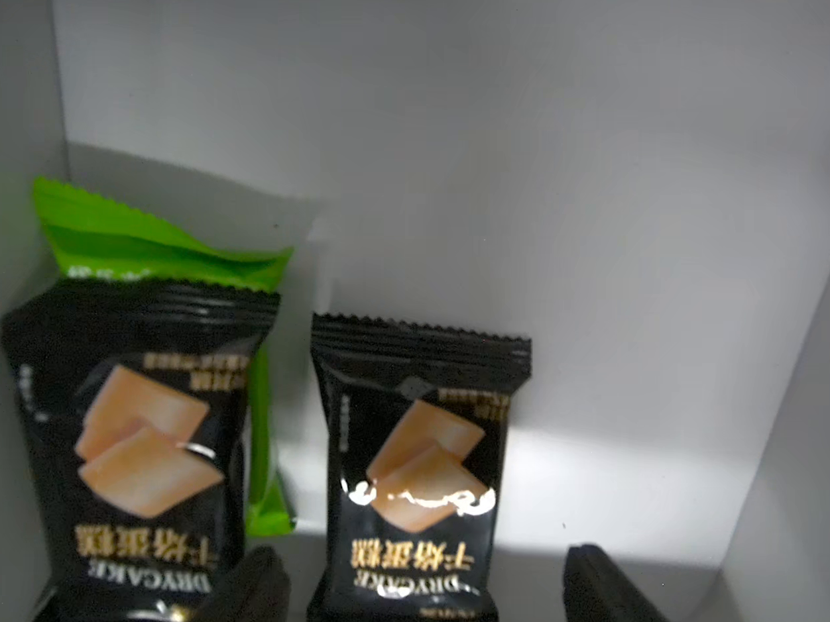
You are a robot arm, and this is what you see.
- If a hook dragged the storage box at (x=629, y=283) horizontally until it reached the nearer side edge of the picture, would it move left or right?
- Right.
- Which of the bright green packet at (x=155, y=242) or the black cookie packet at (x=413, y=483) does not have the other one to its right, from the camera's view?
- The black cookie packet.
- On a mirror-reversed display of this view, which side of the black cookie packet at (x=413, y=483) would the bright green packet at (x=155, y=242) show up on, left or right?
- Right.
- Which side of the photo is the storage box at (x=629, y=283) not on, left or right?
- Left.
